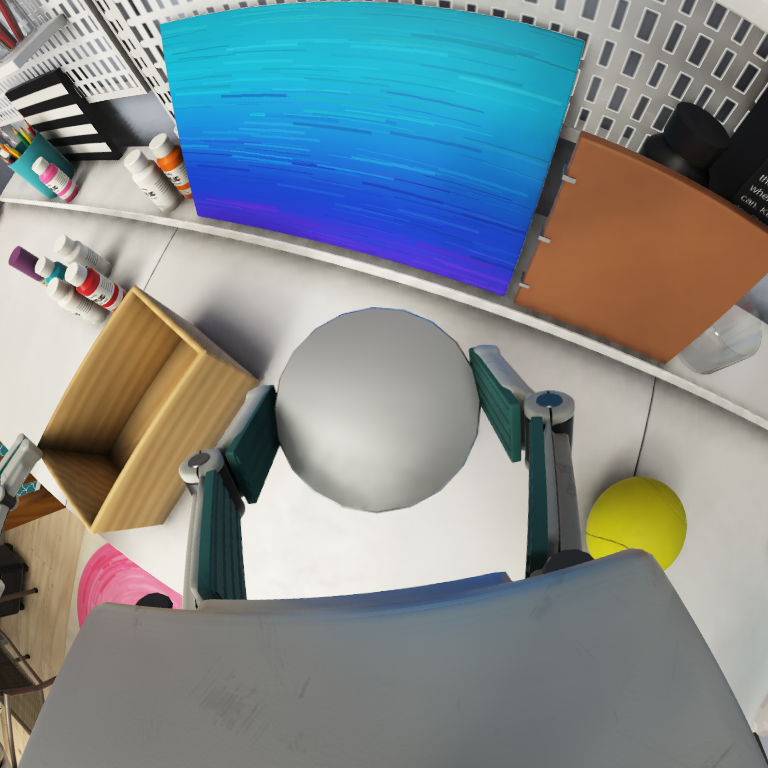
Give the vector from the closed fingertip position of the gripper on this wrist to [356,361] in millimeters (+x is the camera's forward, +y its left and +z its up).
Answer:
(4, 8, 18)

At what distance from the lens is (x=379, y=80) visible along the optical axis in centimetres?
23.5

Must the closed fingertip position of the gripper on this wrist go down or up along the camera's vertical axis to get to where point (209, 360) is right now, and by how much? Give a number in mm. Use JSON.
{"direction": "up", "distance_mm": 27}

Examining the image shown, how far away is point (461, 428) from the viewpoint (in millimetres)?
165

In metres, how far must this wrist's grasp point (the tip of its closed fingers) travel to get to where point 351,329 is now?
0.036

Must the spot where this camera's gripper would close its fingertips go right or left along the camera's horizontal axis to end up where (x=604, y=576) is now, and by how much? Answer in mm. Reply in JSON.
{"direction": "right", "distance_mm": 34}

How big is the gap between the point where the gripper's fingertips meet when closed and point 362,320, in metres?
0.039

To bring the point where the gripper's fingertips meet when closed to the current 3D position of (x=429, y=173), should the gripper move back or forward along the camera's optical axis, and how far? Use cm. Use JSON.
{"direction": "forward", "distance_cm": 11.3}

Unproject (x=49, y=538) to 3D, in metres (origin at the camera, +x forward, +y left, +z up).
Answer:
(1.320, 1.579, -0.729)

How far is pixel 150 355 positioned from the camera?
1.258 feet

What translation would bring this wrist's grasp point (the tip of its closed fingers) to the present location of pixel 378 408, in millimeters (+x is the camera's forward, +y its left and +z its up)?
(-2, -2, -2)

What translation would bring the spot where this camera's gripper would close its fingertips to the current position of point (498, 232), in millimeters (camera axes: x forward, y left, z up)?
(132, -98, 133)

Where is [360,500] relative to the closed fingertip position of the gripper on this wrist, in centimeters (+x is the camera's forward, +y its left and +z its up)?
(-1.0, 0.6, -4.0)

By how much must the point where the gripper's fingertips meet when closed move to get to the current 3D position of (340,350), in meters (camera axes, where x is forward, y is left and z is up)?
(0.006, 0.015, 0.024)

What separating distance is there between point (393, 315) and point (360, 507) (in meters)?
0.086

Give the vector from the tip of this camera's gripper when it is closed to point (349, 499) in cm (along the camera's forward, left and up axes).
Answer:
(-0.9, 1.0, -4.0)

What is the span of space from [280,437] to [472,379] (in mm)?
88

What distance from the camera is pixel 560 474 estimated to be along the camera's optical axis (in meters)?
0.098

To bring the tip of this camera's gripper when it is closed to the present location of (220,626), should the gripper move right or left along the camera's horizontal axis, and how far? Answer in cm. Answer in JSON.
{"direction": "left", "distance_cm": 2.0}

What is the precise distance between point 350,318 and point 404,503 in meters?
0.085
